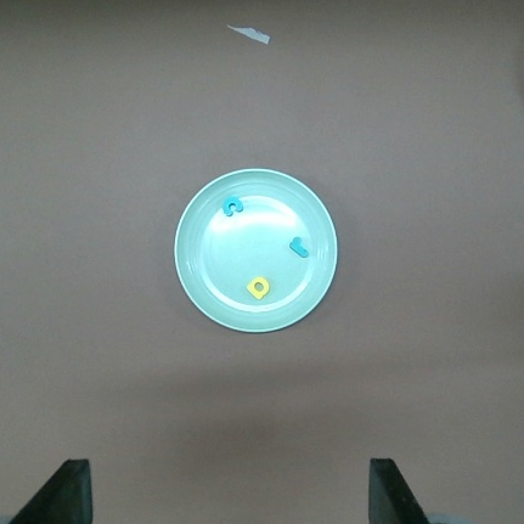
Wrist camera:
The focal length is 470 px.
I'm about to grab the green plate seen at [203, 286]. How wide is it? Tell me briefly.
For the green plate seen at [203, 286], the width is 19.8 cm.
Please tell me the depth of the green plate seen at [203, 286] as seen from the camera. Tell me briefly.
The green plate seen at [203, 286] has a depth from the camera of 58.6 cm.
